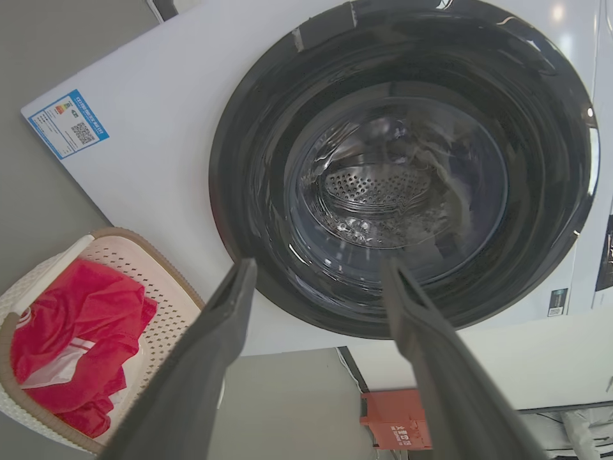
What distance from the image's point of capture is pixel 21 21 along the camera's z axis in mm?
441

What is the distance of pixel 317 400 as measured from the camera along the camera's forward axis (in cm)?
108.3

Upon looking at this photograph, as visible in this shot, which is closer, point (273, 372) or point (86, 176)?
point (86, 176)

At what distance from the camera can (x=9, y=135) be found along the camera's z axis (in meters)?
0.424

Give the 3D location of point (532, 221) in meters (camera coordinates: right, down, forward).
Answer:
(0.286, -0.011, 0.377)

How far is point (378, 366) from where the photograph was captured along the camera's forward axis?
4.457 feet

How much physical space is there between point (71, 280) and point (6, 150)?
0.672 feet

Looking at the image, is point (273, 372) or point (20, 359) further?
point (273, 372)

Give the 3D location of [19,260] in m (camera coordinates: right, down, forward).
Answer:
(-0.375, 0.041, 0.410)

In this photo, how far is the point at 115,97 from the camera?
39.7cm

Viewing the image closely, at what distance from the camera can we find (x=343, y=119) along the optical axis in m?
0.378

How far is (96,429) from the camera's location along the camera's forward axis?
1.293 feet

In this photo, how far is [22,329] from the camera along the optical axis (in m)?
0.354

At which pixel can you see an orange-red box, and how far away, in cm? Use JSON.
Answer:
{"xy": [396, 418], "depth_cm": 138.3}

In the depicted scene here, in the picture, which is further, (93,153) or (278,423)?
(278,423)

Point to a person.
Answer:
[610,431]

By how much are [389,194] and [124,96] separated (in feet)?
1.240

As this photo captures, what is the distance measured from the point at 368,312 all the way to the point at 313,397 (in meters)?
0.705

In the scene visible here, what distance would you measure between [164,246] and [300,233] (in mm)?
244
